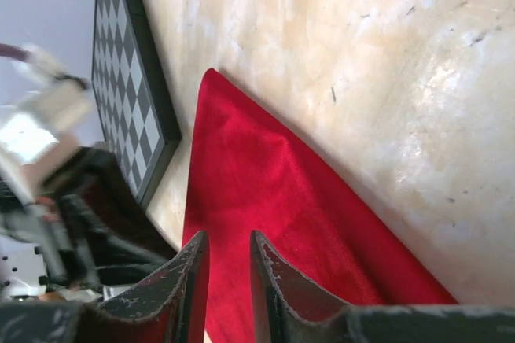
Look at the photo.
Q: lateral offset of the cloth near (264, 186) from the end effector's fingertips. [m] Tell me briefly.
For the cloth: 0.020 m to the right.

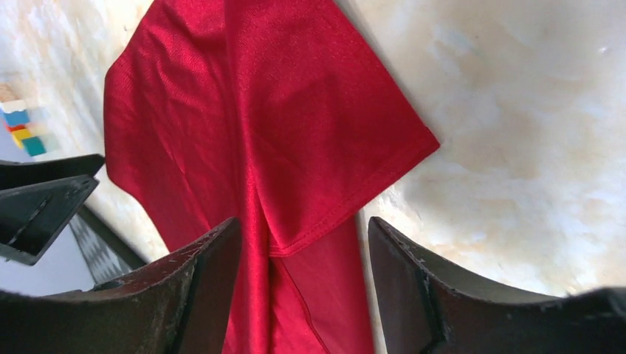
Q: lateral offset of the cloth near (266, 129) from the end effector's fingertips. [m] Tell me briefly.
For the cloth: 0.022 m to the left.

